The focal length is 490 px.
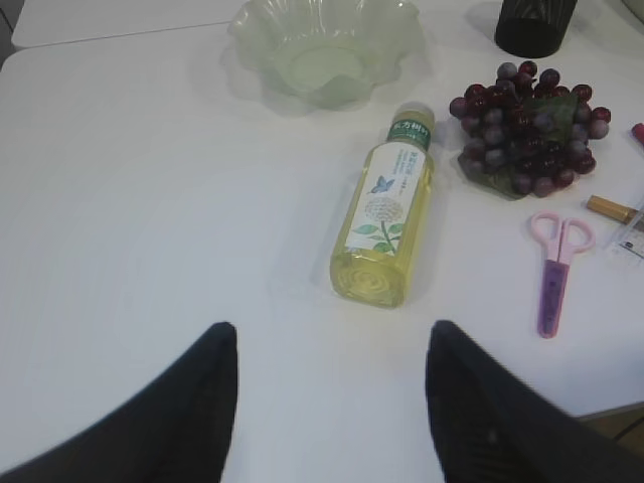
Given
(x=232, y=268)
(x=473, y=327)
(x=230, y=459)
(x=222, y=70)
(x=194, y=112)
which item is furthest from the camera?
(x=222, y=70)

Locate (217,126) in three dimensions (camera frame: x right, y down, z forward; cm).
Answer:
(-11.5, -10.8, 54.4)

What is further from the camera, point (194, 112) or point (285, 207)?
point (194, 112)

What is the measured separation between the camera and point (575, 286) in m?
0.402

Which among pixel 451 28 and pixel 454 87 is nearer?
pixel 454 87

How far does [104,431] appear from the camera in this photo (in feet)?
0.243

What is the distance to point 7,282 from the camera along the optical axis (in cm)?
42.5

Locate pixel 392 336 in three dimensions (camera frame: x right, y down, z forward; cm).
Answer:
(5.4, 8.6, 38.0)

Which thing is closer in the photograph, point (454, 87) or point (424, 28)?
point (454, 87)

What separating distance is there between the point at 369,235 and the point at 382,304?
2.43 inches

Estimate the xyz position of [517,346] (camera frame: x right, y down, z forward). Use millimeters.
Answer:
(145, 91, 372)

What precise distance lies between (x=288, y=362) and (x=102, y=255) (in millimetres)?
198

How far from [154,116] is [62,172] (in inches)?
4.50

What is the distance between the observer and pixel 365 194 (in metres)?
0.391

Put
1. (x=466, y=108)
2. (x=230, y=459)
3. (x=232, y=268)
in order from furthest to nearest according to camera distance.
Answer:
1. (x=466, y=108)
2. (x=232, y=268)
3. (x=230, y=459)

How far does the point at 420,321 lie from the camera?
0.388 m

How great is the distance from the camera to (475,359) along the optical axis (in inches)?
3.82

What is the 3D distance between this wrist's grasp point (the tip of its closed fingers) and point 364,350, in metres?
0.263

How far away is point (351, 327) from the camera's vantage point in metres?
0.386

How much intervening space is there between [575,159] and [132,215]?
410 mm

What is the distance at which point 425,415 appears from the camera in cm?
34.4

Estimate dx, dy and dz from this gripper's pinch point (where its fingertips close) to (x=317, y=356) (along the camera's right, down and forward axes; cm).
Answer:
(-0.6, 6.7, 25.3)

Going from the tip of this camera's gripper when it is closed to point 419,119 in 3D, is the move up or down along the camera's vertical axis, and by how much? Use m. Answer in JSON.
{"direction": "up", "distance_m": 0.130}

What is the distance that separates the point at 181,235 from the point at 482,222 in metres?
0.272

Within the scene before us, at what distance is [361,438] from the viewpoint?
336 millimetres

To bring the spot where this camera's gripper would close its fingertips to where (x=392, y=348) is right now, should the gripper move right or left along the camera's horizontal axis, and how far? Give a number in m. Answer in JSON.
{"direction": "right", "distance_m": 0.051}

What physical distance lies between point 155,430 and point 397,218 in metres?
0.311
